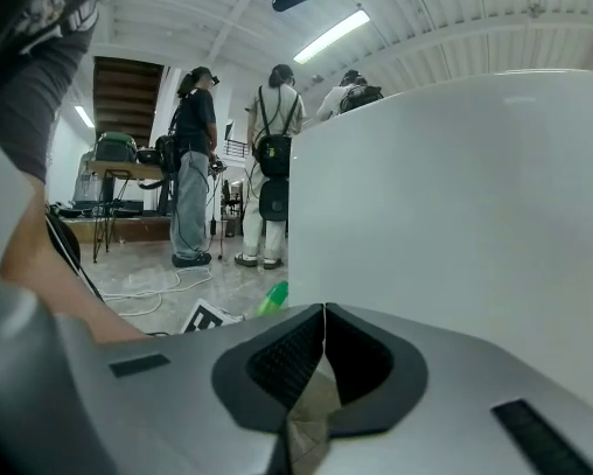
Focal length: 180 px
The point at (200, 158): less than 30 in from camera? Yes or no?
no
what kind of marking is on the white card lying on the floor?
a bold black and white pattern
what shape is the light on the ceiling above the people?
a long, thin rectangle
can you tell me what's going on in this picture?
a gripper is in the foreground next to a big white surface, with a few people wearing backpacks and gear standing in a bright room behind it.
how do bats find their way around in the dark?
most of them use echolocation, making high-pitched sounds and listening for the echoes.
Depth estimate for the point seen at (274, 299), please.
around 11.9 in
